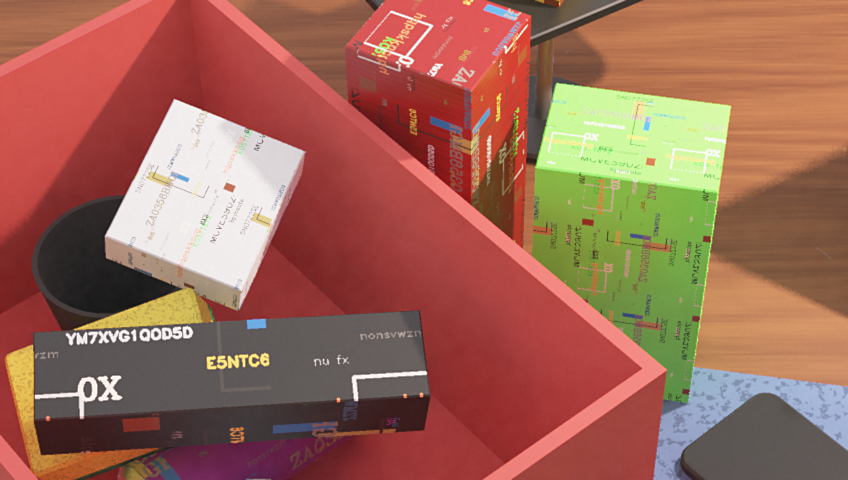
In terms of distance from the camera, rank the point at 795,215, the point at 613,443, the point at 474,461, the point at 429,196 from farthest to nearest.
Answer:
the point at 795,215
the point at 474,461
the point at 429,196
the point at 613,443

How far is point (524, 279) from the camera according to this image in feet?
2.988

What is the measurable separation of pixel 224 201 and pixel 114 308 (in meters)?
0.168

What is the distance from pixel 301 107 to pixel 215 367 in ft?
0.567

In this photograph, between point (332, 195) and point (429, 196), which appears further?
point (332, 195)

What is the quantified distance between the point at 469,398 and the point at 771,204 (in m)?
0.261

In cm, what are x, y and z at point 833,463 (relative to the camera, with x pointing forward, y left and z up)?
(102.3, -22.2, -12.1)

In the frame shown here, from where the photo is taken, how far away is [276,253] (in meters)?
1.142

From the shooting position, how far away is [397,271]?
3.352 ft

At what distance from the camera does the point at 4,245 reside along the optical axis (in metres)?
1.081

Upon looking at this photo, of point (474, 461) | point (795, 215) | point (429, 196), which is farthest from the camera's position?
point (795, 215)

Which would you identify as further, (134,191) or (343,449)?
(343,449)

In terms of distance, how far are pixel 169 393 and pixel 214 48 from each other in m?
0.248

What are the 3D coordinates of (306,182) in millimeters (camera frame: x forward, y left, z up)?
(1060, 66, 32)

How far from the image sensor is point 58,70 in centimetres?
103.0

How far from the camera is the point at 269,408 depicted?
2.974 feet

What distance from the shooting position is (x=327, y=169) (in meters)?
1.029

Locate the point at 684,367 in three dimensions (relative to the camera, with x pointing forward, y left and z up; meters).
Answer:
(1.040, -0.143, -0.070)

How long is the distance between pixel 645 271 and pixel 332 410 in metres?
0.189

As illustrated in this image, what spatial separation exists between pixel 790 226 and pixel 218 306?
35.2 centimetres

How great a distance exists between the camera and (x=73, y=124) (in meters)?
1.062

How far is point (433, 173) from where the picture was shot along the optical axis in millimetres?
992

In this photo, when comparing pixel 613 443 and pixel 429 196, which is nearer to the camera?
pixel 613 443
